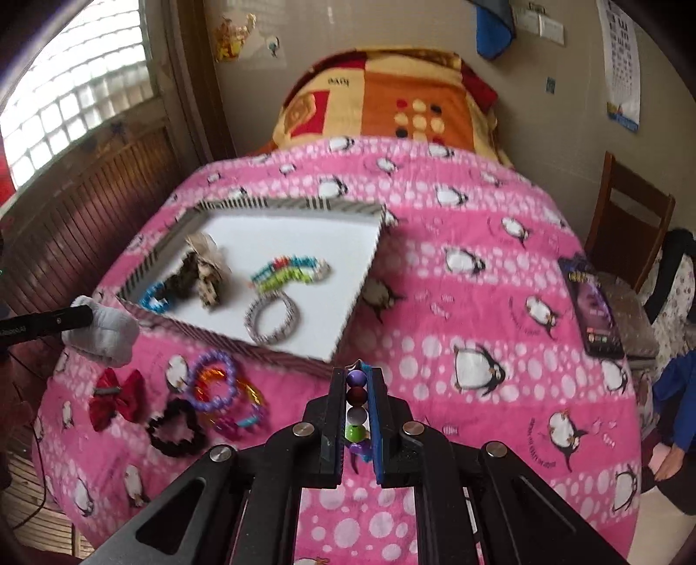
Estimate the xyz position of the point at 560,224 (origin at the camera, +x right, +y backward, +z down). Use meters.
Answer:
(0.345, -0.325, -0.138)

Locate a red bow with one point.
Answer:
[115,399]

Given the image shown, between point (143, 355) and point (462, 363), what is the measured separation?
34.8 cm

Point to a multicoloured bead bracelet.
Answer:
(356, 401)

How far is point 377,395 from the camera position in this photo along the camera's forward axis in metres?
0.097

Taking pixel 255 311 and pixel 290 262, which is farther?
pixel 290 262

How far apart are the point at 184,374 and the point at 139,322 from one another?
13.0 cm

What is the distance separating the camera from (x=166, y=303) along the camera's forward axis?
0.282 m

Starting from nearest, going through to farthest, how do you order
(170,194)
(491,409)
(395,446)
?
(395,446) < (491,409) < (170,194)

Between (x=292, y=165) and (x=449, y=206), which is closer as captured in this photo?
(x=449, y=206)

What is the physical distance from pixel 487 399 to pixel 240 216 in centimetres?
42.2

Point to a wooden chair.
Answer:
(627, 226)

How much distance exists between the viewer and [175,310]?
0.926 feet

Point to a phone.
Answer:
(593, 308)

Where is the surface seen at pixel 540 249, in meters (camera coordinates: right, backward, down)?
(0.264, -0.299, -0.083)

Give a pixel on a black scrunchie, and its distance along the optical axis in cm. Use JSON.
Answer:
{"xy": [173, 427], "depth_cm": 19.5}

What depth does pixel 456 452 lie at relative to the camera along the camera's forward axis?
6.8cm

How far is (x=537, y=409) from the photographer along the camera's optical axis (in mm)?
185

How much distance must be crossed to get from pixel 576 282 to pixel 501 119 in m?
0.576

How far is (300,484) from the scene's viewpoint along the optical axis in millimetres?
63

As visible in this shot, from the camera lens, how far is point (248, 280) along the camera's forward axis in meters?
0.302

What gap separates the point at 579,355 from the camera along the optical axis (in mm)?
208
